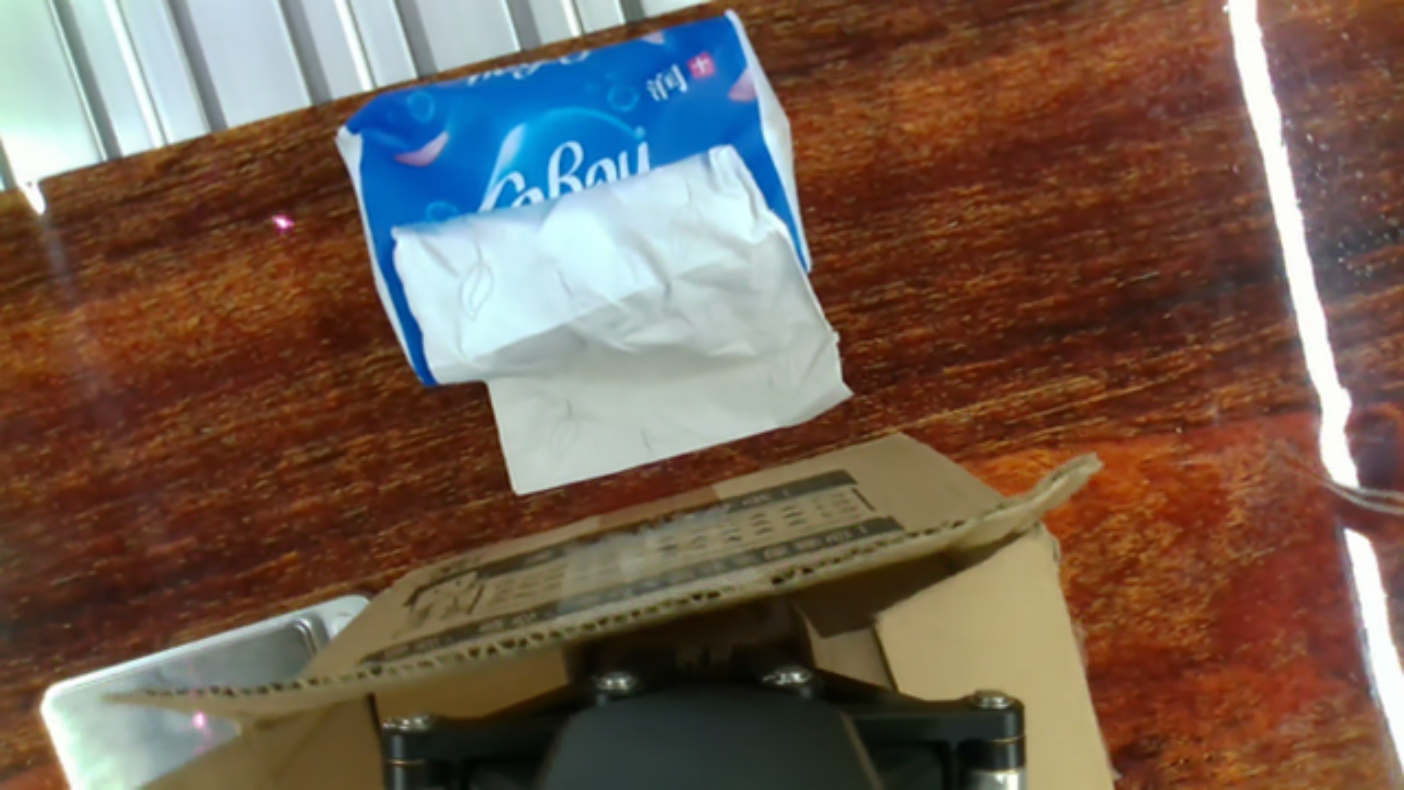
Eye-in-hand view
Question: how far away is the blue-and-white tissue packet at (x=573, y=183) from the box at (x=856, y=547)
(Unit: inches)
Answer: 7.1 in

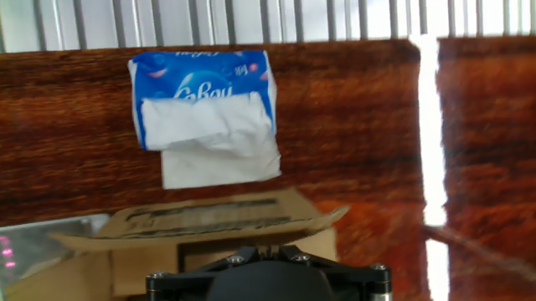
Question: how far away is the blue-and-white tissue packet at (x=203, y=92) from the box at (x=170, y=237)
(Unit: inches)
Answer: 6.6 in

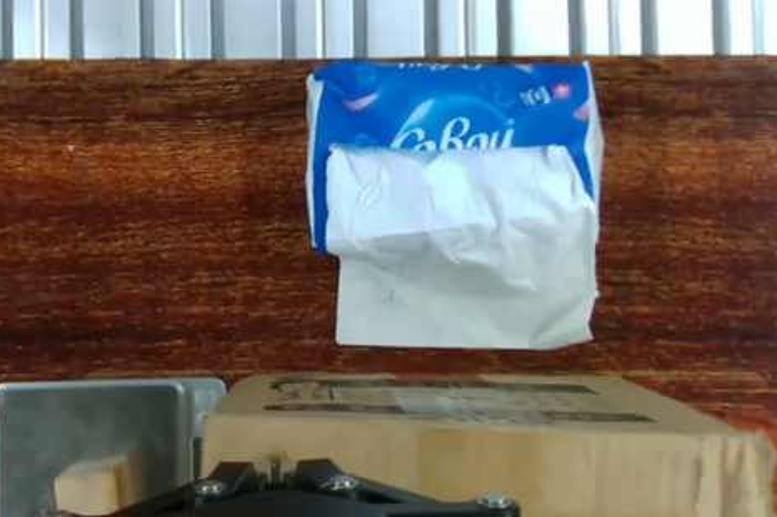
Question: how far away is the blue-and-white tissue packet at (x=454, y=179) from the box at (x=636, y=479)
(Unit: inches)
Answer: 6.5 in

